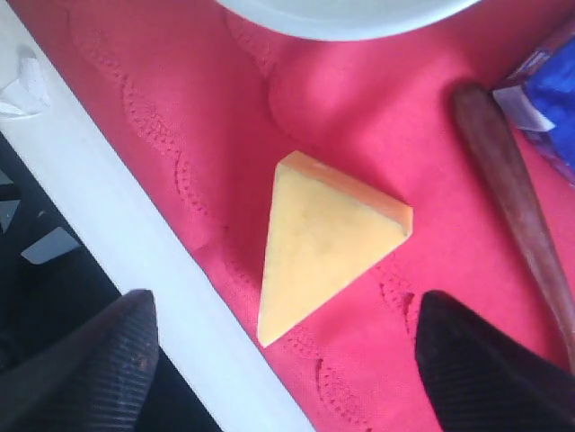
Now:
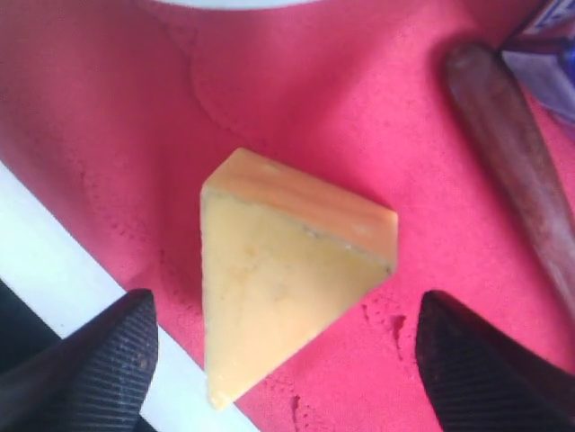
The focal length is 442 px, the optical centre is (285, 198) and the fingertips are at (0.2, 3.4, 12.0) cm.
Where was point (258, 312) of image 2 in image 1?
[306, 263]
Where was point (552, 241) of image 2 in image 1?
[526, 230]
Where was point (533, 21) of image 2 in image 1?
[514, 71]
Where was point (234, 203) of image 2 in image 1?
[299, 177]
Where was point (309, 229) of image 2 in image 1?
[350, 200]
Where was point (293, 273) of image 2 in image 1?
[335, 233]
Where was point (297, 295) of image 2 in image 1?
[337, 251]
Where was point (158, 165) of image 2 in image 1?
[234, 158]
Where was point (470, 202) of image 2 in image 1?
[467, 202]
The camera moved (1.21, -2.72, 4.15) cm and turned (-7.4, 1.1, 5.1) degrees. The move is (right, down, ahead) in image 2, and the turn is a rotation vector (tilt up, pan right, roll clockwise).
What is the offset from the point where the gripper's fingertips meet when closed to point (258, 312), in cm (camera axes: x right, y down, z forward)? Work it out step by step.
Same point in image 1: (306, 263)
Lens distortion: small
Corrected for the turn = (306, 263) rotated by (7.4, -1.1, -5.1) degrees = (300, 204)
Shift in y = 204 - 312 = -108 px
Pixels from centre = 204 - 198 = 6 px
Depth = (focal length * move down - pixels from centre * move ahead) / shift = (442 * (-2.72) - 6 * 4.15) / (-108) = (-1202.24 - 24.9) / (-108) = -1227.14 / (-108) = 11.4 cm
Right of the camera = (x - centre x) * depth / focal length = (258 - 285) * 11.4 / 442 = -0.7 cm
Down from the camera = (y - centre y) * depth / focal length = (312 - 198) * 11.4 / 442 = 2.9 cm
Offset = (right, down, depth) - fingertips = (-0.7, 2.9, 11.4) - (0.2, 3.4, 12.0) = (-0.9, -0.5, -0.6) cm
Between the fingers? yes
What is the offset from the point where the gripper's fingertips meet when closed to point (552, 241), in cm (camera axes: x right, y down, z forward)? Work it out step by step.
Same point in image 1: (526, 230)
Lens distortion: small
Corrected for the turn = (526, 230) rotated by (7.4, -1.1, -5.1) degrees = (515, 152)
Shift in y = 152 - 241 = -89 px
Pixels from centre = 152 - 198 = -46 px
Depth = (focal length * move down - pixels from centre * move ahead) / shift = (442 * (-2.72) - (-46) * 4.15) / (-89) = (-1202.24 - (-190.9)) / (-89) = -1011.34 / (-89) = 11.4 cm
Right of the camera = (x - centre x) * depth / focal length = (552 - 285) * 11.4 / 442 = 6.9 cm
Down from the camera = (y - centre y) * depth / focal length = (241 - 198) * 11.4 / 442 = 1.1 cm
Offset = (right, down, depth) - fingertips = (6.9, 1.1, 11.4) - (0.2, 3.4, 12.0) = (6.7, -2.3, -0.6) cm
Between the fingers? no
